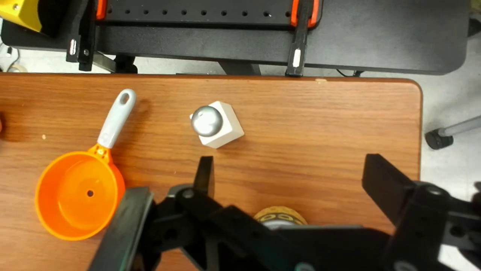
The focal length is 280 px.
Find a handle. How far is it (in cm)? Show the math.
Location: (124, 102)
Opposite edges: (102, 146), (131, 89)
Apparent size = sqrt((131 - 102)^2 + (146 - 89)^2) = 64 px
Actual size: about 6.5 cm
Distance from the camera = focal length * actual size / apparent size = 280 * 6.5 / 64 = 28.4 cm
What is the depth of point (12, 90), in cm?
33.4
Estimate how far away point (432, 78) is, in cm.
94.5
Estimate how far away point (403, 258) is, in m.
0.072
